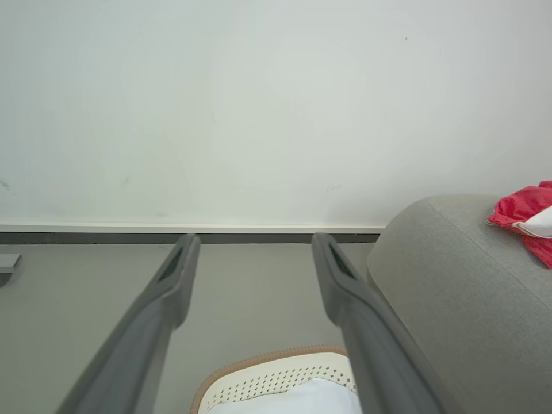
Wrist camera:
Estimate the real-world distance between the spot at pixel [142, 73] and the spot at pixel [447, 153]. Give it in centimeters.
84.7 centimeters
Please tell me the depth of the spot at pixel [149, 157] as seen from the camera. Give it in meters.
0.644 meters
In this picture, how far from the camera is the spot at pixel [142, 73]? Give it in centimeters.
54.7 centimeters
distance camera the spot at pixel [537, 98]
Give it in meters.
0.844 meters
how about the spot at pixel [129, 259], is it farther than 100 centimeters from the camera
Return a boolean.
false
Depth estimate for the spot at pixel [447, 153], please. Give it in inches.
34.6 inches
